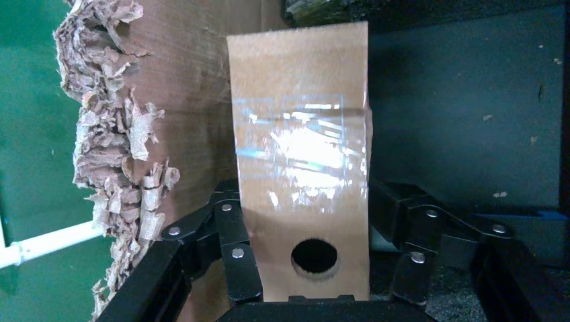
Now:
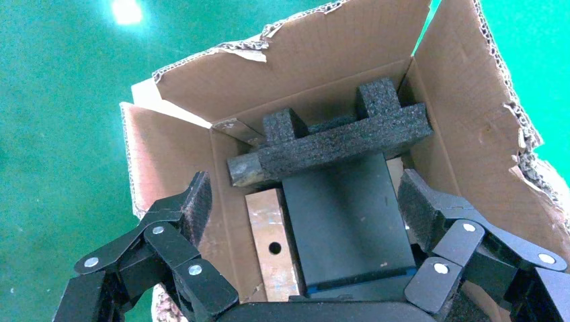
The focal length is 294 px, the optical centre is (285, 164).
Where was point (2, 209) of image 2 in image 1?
out of view
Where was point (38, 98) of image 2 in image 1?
out of view
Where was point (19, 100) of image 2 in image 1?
out of view
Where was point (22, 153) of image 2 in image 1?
out of view
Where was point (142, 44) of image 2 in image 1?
out of view
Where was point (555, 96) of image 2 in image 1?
out of view
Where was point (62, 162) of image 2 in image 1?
out of view
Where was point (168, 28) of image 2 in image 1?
out of view
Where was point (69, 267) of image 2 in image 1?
[57, 111]
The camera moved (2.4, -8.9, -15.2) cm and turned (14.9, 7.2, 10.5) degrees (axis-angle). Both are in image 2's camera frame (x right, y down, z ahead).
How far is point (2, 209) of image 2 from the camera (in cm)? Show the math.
Match in image 1: out of view, so can't triangulate
Depth by eye ≈ 50.5 cm
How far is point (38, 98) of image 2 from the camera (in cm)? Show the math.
Match in image 1: out of view, so can't triangulate
Depth by eye ≈ 49.4 cm
